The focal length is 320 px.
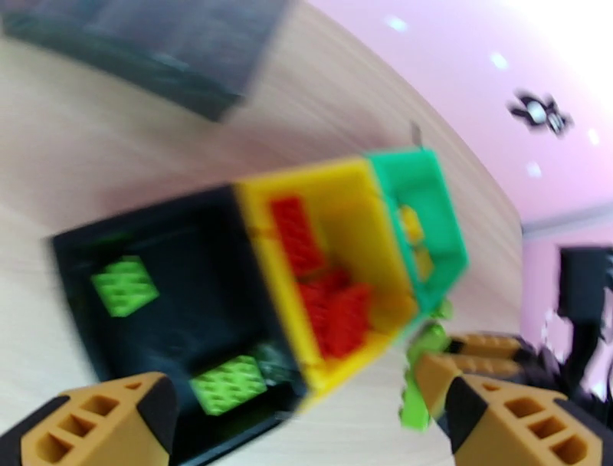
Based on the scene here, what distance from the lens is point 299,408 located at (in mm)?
205

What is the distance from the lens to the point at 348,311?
0.250 metres

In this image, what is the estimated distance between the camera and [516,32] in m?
0.318

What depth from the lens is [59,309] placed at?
0.561 feet

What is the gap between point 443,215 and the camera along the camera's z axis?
342 mm

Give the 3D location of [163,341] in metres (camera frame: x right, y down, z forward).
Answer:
(-0.109, 0.076, 0.214)

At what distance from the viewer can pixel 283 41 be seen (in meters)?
0.337

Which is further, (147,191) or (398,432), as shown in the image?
(398,432)

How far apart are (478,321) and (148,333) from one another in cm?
50.9

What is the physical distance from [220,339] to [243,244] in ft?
0.322

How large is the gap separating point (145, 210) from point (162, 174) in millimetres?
95

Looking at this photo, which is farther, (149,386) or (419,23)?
(419,23)

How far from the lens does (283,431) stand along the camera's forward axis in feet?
0.842

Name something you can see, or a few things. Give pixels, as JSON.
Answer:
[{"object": "green bin", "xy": [417, 173]}, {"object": "yellow bin", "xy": [337, 185]}, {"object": "black bin", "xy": [84, 307]}]

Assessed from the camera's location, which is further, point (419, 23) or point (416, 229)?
point (419, 23)

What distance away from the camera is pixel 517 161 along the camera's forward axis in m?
0.572

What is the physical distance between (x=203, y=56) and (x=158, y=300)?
18.8 centimetres

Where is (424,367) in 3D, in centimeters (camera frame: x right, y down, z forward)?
(7.1, 7.9, 17.7)
